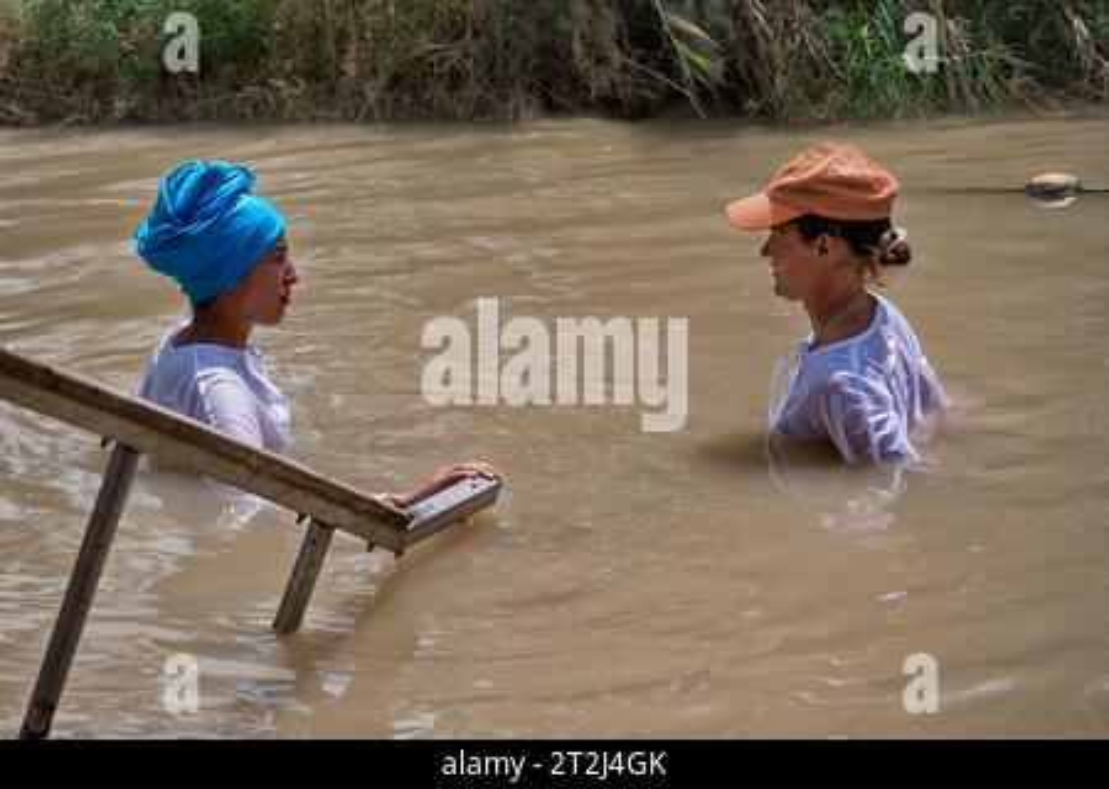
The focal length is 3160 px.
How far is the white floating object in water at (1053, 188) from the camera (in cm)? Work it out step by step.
Edge pixels: (1024, 189), (1082, 189)
True size: about 24.4 cm
Apparent size = 1082 - 1024 = 58 px
Distance from the camera = focal length * true size / apparent size = 3160 * 24.4 / 58 = 1329.4 cm
